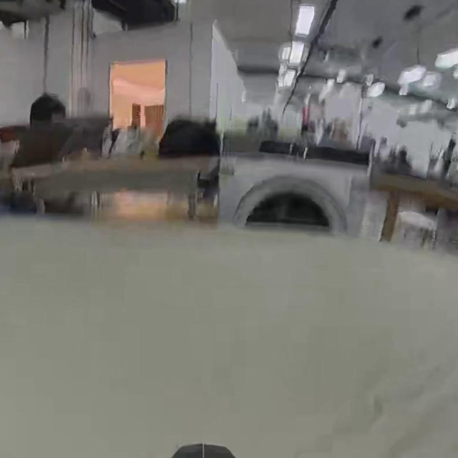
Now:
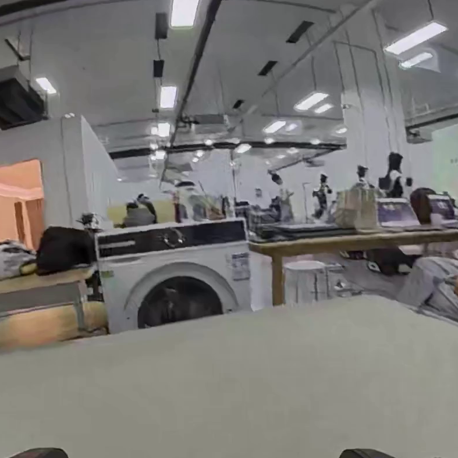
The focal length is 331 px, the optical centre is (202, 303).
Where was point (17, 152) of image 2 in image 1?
[143, 52]
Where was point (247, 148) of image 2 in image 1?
[379, 92]
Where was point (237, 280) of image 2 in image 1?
[351, 209]
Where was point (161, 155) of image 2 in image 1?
[290, 80]
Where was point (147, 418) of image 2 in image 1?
[248, 293]
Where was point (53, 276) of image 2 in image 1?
[175, 161]
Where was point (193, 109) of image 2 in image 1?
[330, 37]
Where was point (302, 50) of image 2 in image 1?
[450, 2]
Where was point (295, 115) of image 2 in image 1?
[434, 70]
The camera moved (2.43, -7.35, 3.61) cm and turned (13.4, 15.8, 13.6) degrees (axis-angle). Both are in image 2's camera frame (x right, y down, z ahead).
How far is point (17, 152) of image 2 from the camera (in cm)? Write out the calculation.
In image 1: (143, 52)
Lens distortion: too large to triangulate
Depth: about 511.3 cm
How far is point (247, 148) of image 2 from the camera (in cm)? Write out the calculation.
In image 1: (379, 92)
Lens distortion: too large to triangulate
Depth: about 764.4 cm
